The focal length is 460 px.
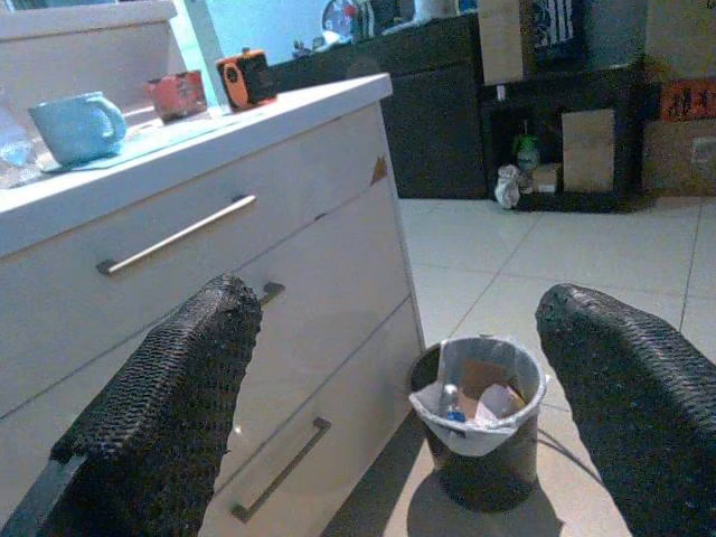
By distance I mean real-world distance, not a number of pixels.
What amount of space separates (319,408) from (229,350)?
2.169 feet

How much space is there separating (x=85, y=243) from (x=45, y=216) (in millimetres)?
40

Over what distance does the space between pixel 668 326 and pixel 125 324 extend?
1.570 feet

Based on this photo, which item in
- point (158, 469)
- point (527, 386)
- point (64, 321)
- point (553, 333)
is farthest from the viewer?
point (527, 386)

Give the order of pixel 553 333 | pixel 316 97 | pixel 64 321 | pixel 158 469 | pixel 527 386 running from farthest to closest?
pixel 527 386 > pixel 316 97 > pixel 64 321 > pixel 553 333 > pixel 158 469

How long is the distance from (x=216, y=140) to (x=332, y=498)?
0.62 m

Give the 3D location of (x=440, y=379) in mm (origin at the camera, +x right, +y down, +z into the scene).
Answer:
(160, 217, 883)

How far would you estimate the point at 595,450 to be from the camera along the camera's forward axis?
81mm

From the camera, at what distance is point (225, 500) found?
58.2cm

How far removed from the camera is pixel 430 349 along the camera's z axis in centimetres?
89.3

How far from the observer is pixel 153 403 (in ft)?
0.20

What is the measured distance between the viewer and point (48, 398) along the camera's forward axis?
0.41m

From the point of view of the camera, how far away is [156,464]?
6.1 centimetres

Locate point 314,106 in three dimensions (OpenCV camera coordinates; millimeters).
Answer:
(-61, -227, 627)

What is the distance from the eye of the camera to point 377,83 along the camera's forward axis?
73.1 cm

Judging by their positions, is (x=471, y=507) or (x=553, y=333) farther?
(x=471, y=507)

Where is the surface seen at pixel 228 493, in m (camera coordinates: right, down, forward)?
(-0.168, 0.292, 0.584)

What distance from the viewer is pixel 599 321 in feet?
0.26

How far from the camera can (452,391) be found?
2.901 feet

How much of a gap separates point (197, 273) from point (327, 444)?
1.278ft

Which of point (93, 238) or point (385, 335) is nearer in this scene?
point (93, 238)

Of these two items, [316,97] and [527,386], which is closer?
[316,97]

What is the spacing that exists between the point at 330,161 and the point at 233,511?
50.2 cm
